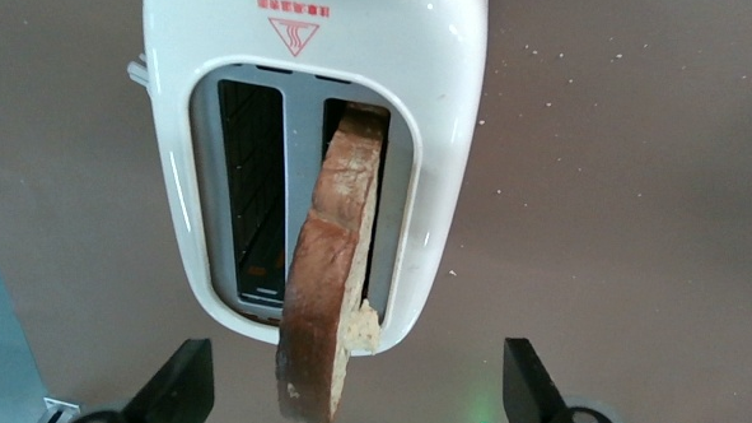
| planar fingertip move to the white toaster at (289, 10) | left by 2.2 centimeters and up by 11.1 centimeters |
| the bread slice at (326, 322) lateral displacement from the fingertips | left by 0.9 centimeters |
